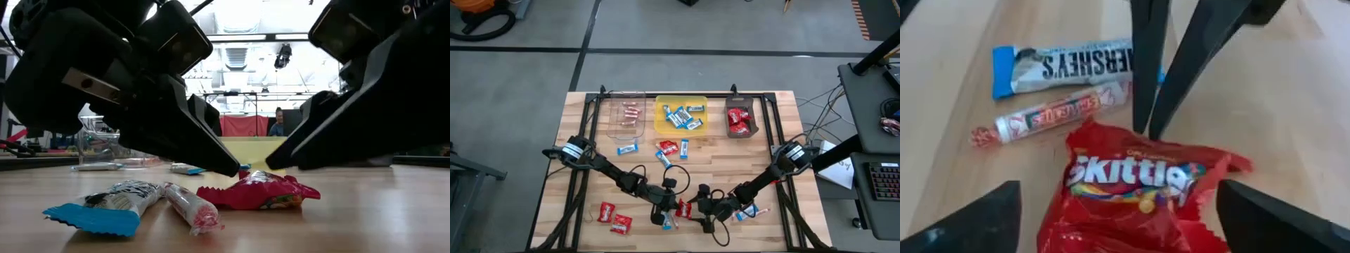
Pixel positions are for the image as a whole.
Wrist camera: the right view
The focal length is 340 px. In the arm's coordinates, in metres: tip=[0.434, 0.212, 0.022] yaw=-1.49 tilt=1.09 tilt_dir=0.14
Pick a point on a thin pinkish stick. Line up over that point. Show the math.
Thin pinkish stick: pixel (1052, 118)
Going straight down, the gripper lands at: (1129, 215)
Offset right in the picture ~ -0.032 m
Offset up in the picture ~ 0.053 m
Picture right, in the arm's axes = (cos(yaw), sin(yaw)) = (cos(-1.49), sin(-1.49)) = (0.081, -0.997)
Picture up, in the arm's axes = (-sin(yaw), cos(yaw)) = (0.997, 0.081)
Move = offset right * picture right + offset up * picture up = -0.032 * (0.081, -0.997) + 0.053 * (0.997, 0.081) = (0.050, 0.036) m
Goal = tip + move = (0.434, 0.212) + (0.050, 0.036) = (0.484, 0.248) m
Distance to move = sqrt(0.050**2 + 0.036**2) = 0.062 m
Lined up before the move (within 0.02 m)? 0.062 >= 0.02, so no
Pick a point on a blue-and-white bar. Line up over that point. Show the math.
Blue-and-white bar: pixel (1068, 61)
Going straight down, the gripper lands at: (1129, 215)
Offset right in the picture ~ -0.026 m
Offset up in the picture ~ 0.087 m
Picture right, in the arm's axes = (cos(yaw), sin(yaw)) = (cos(-1.49), sin(-1.49)) = (0.081, -0.997)
Picture up, in the arm's axes = (-sin(yaw), cos(yaw)) = (0.997, 0.081)
Move = offset right * picture right + offset up * picture up = -0.026 * (0.081, -0.997) + 0.087 * (0.997, 0.081) = (0.085, 0.033) m
Goal = tip + move = (0.434, 0.212) + (0.085, 0.033) = (0.519, 0.245) m
Distance to move = sqrt(0.085**2 + 0.033**2) = 0.091 m
Lined up before the move (within 0.02 m)? 0.091 >= 0.02, so no
